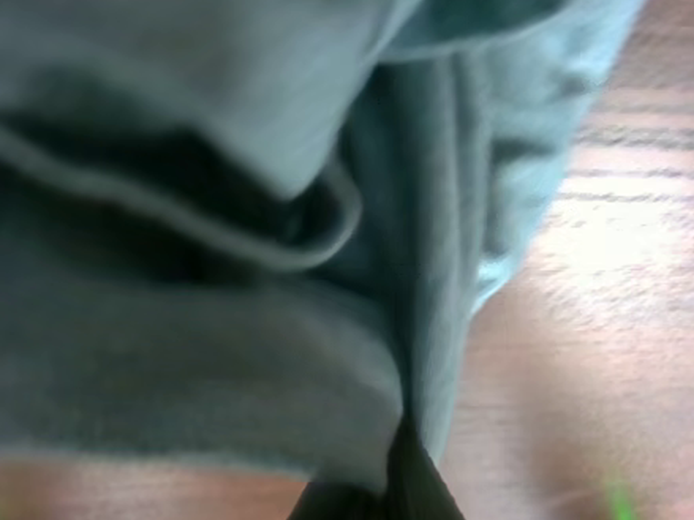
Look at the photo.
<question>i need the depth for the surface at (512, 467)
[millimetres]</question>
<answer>The surface at (512, 467) sits about 257 millimetres away.</answer>
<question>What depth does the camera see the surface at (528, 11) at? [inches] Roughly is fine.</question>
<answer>About 5 inches from the camera.</answer>
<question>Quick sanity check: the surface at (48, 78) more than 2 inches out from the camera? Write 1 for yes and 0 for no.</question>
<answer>1</answer>
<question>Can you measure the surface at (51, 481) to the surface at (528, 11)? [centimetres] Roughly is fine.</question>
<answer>Somewhere around 27 centimetres.</answer>
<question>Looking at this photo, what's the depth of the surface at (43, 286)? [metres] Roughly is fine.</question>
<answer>Its depth is about 0.14 metres.</answer>
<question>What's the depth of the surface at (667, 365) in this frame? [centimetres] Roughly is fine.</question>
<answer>21 centimetres from the camera.</answer>
